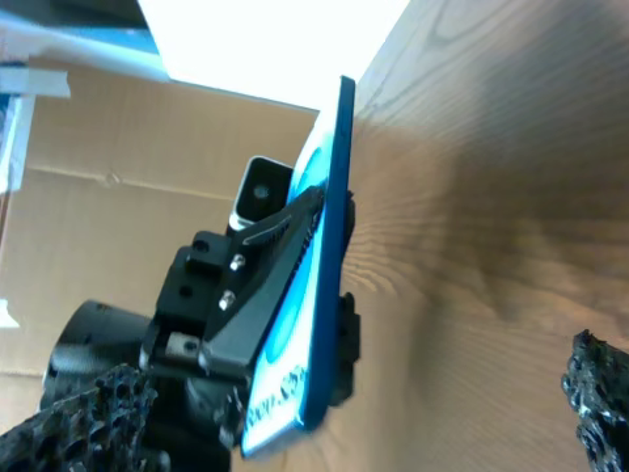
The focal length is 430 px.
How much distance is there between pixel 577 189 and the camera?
0.184 m

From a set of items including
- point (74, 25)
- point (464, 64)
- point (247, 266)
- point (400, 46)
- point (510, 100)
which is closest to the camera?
point (247, 266)

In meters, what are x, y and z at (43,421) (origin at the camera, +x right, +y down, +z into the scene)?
(-0.044, 0.030, 0.071)

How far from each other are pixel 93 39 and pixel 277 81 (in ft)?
1.100

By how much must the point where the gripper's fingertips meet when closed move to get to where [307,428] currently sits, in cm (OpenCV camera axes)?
(-0.7, 1.6, 1.7)

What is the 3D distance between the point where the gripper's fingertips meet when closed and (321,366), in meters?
0.022

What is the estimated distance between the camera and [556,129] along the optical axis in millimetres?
203

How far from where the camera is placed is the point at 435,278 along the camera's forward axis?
0.314 meters

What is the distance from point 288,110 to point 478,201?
2.185 feet

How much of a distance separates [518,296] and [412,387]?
0.145m

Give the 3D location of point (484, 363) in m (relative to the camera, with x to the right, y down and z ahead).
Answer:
(0.097, 0.073, 0.236)

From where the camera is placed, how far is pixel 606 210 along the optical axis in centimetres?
16.6

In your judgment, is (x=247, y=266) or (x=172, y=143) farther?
(x=172, y=143)

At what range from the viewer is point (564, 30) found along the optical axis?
0.207 meters

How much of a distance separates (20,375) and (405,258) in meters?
0.814

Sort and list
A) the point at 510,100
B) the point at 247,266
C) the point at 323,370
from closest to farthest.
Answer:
1. the point at 323,370
2. the point at 247,266
3. the point at 510,100

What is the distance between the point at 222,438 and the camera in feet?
0.799

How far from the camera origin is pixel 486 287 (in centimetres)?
24.6

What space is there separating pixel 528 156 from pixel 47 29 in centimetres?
87.8

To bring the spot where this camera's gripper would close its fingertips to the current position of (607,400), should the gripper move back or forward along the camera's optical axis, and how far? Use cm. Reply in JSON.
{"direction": "back", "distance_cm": 1.8}

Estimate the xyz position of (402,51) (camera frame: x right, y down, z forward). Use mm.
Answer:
(105, -218, 495)

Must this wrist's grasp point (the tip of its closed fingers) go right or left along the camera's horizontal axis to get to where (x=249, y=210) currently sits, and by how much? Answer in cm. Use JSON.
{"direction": "left", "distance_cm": 4.2}

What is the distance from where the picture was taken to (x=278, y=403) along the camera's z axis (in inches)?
5.28

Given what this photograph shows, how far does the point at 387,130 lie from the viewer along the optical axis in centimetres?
50.8

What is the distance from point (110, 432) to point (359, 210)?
51.1 cm

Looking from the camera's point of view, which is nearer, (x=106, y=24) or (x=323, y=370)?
(x=323, y=370)

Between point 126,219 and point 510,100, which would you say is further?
point 126,219
